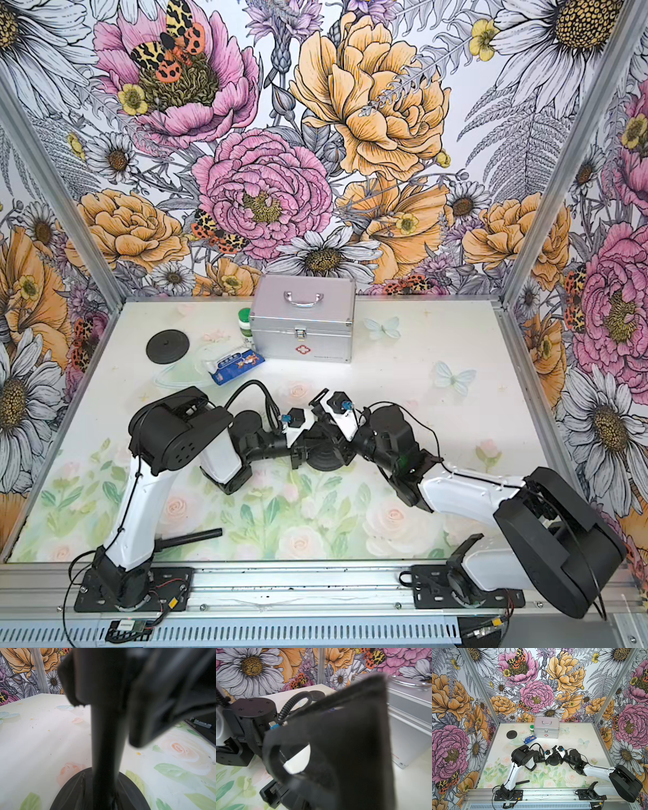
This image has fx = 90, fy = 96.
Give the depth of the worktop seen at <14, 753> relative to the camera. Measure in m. 0.163
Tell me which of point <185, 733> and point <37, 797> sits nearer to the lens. point <37, 797>
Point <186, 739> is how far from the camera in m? 0.246
